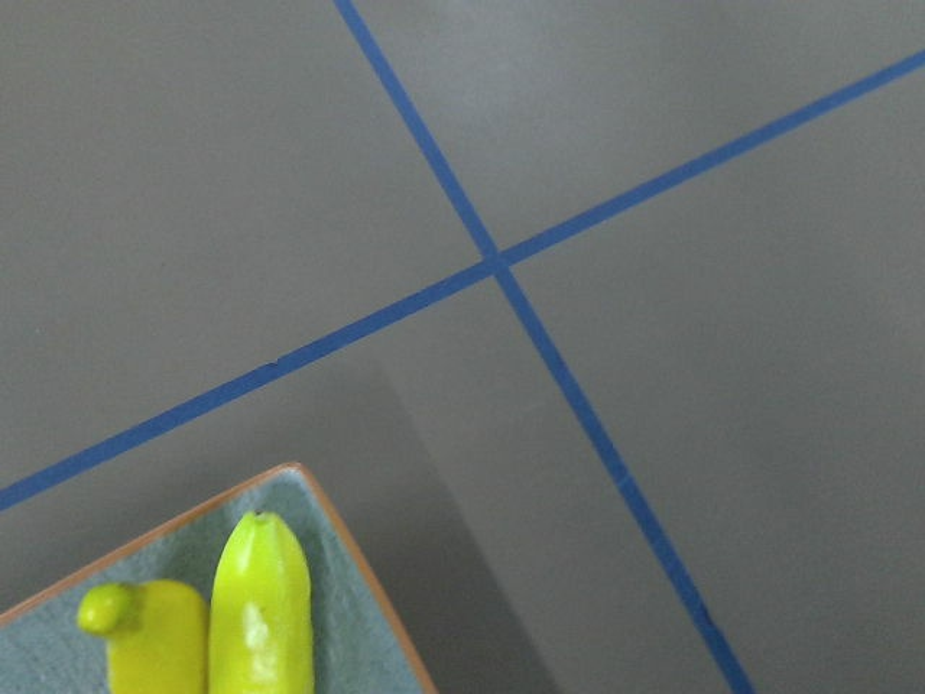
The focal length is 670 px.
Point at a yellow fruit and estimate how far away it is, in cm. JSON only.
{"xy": [152, 625], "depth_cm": 23.3}
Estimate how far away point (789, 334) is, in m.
0.39
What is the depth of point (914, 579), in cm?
35.1
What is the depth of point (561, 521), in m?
0.35
